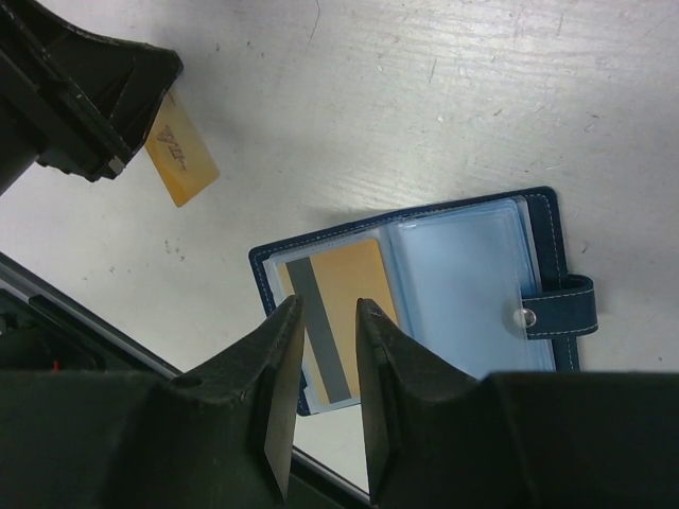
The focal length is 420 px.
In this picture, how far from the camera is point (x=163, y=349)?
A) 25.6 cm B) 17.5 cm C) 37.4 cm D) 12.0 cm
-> C)
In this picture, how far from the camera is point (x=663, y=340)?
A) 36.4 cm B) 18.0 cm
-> B)
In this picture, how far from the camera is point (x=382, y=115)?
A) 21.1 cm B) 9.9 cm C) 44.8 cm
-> A)
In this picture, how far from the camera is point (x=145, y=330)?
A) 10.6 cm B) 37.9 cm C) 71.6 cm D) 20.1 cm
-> B)
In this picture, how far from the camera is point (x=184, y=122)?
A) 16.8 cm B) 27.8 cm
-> B)
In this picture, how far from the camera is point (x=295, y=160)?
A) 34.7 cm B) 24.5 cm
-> B)
